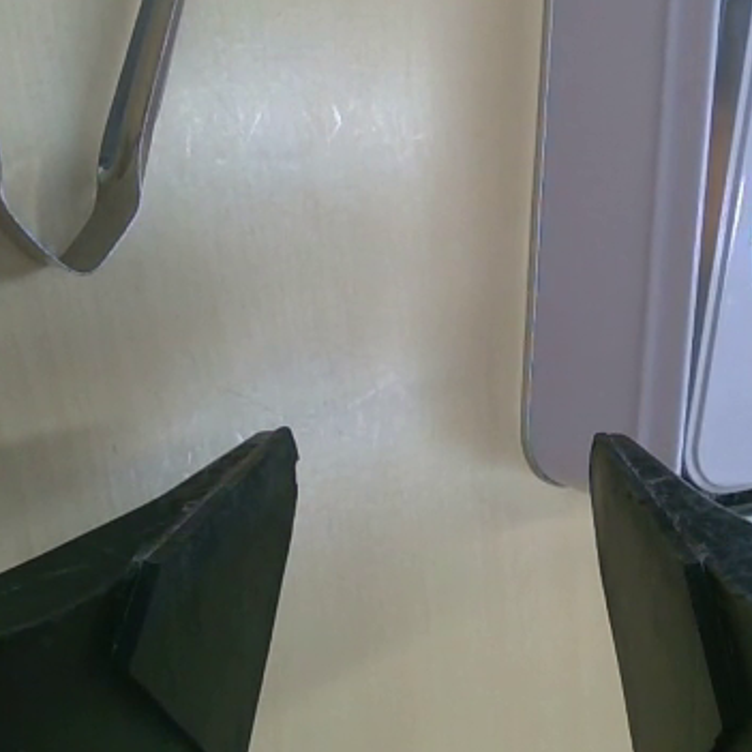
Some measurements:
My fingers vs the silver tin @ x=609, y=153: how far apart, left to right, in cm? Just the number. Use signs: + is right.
4.1
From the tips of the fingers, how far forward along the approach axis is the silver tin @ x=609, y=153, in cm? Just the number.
9.5
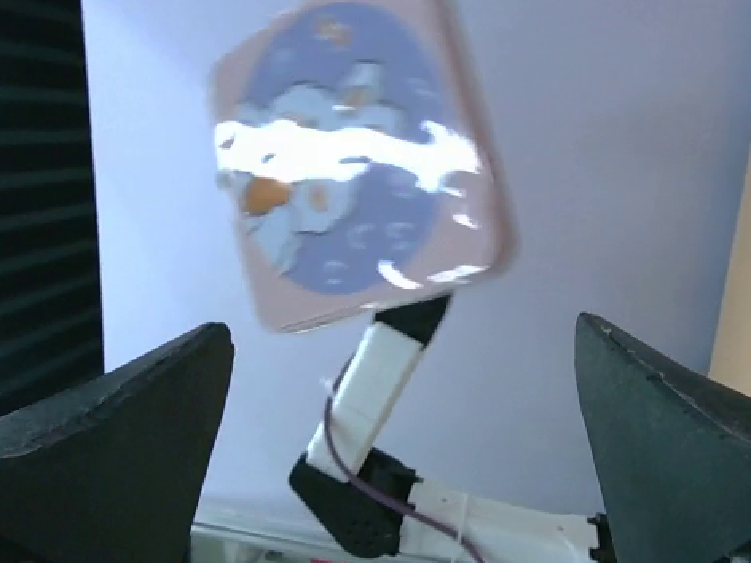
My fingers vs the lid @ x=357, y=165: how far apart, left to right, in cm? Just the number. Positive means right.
-3.1
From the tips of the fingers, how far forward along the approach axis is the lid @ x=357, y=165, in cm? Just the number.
18.0
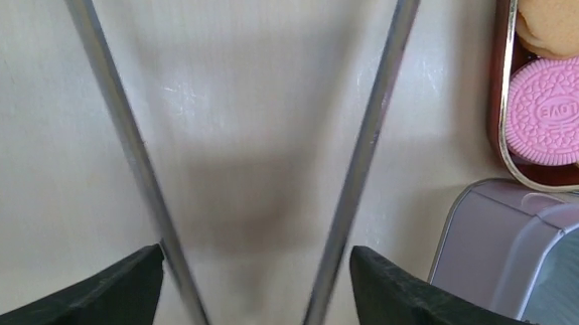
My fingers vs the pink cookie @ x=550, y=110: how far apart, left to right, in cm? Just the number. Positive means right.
11.9
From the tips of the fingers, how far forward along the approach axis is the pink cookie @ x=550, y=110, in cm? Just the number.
5.0
